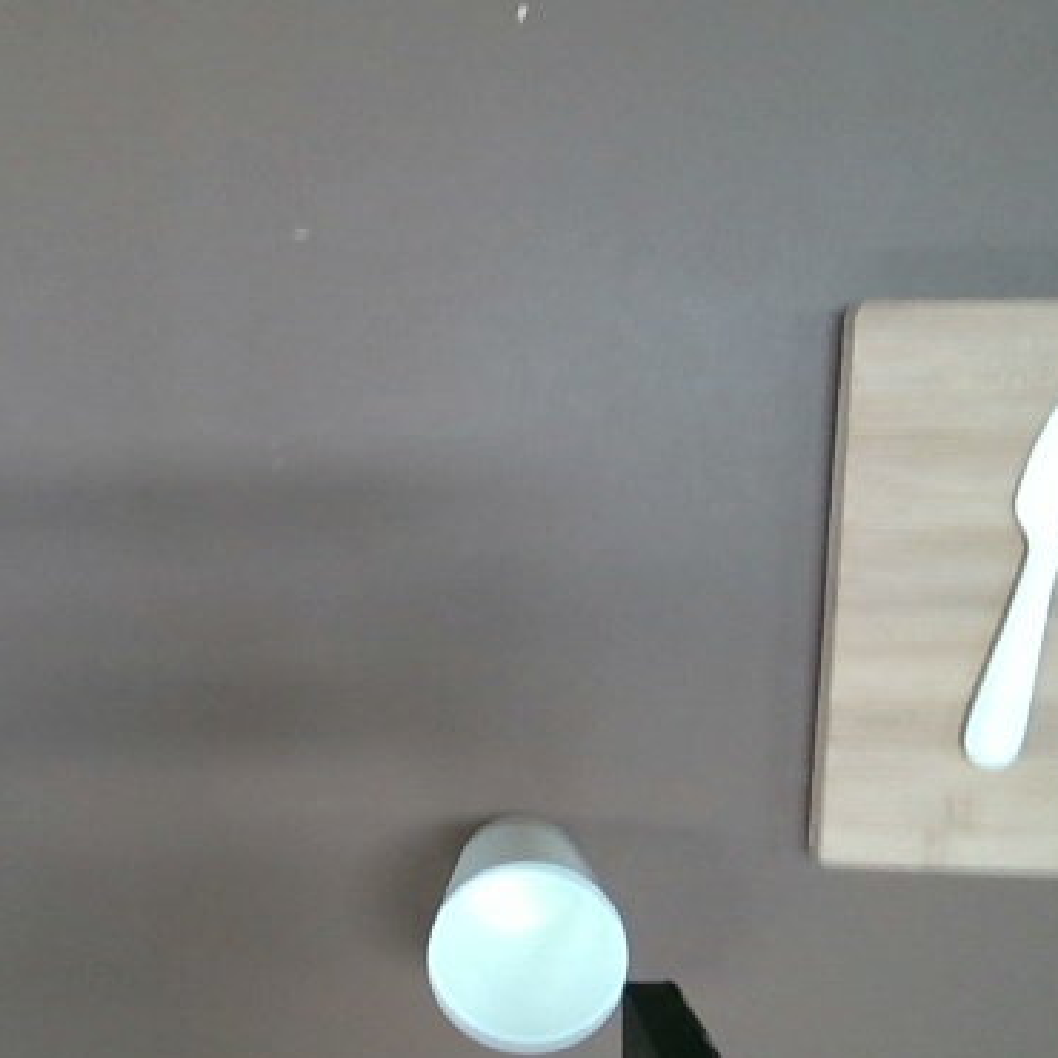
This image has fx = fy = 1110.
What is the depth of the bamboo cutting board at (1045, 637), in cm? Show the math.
Real size ≈ 23.8 cm
Endpoints: (1045, 301), (1045, 873)
Size in the image = 873 - 301 = 572 px
Depth = focal length × real size / size in the image = 1110 × 23.8 / 572 = 46.2 cm
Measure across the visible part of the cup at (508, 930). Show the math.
Real size ≈ 7.8 cm
Endpoints: (440, 904), (625, 975)
Size in the image = √((625 - 440)² + (975 - 904)²) = 198 px
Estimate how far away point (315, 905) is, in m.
0.52
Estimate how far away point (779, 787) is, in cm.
48.9
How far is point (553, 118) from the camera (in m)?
0.46
